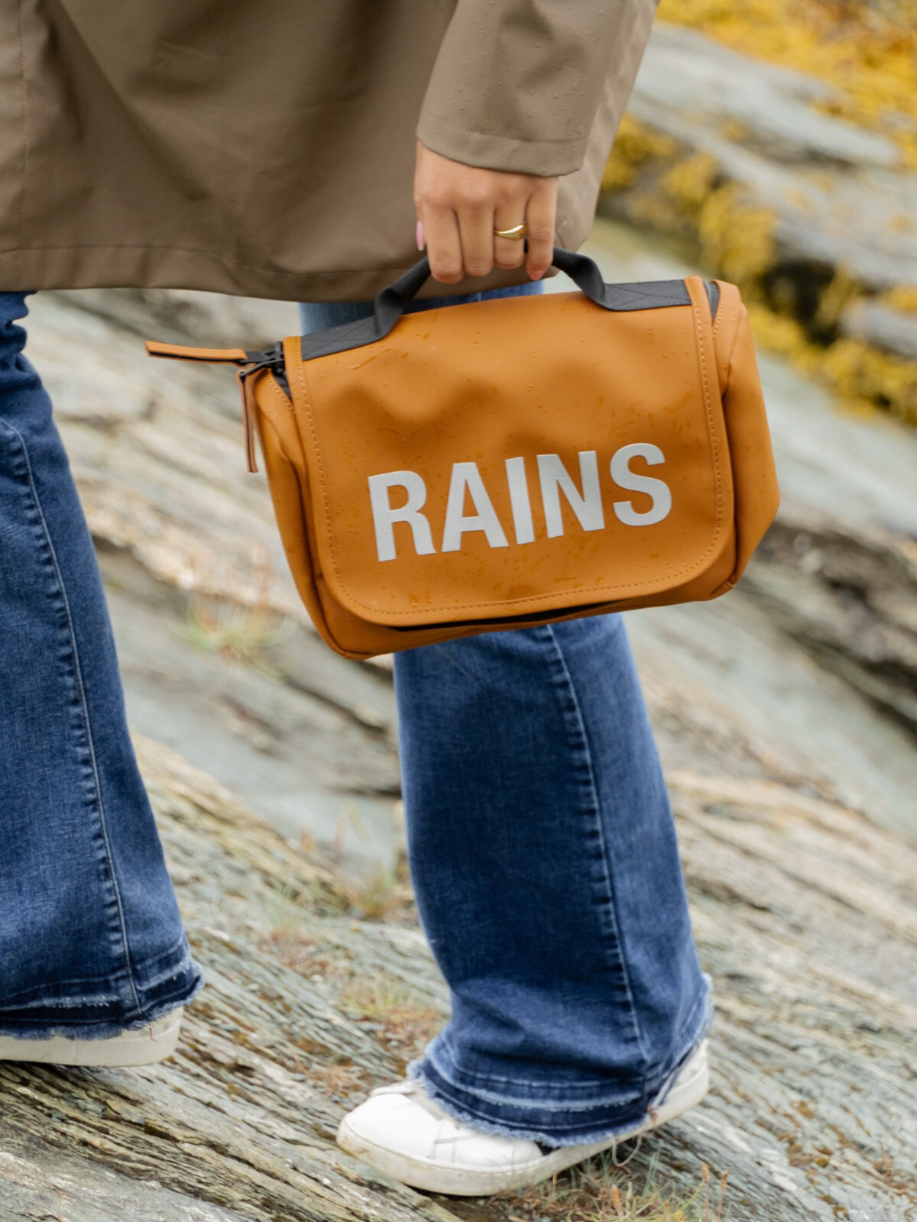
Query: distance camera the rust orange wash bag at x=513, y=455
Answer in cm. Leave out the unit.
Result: 99.4
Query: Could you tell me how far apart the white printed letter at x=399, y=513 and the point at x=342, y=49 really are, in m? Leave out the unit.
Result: 0.249
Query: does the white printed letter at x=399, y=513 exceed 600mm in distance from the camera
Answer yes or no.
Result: yes
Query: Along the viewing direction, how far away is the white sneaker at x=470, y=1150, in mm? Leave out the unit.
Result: 1110
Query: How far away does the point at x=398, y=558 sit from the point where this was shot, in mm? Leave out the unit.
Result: 999
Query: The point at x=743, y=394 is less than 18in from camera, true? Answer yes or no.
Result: no
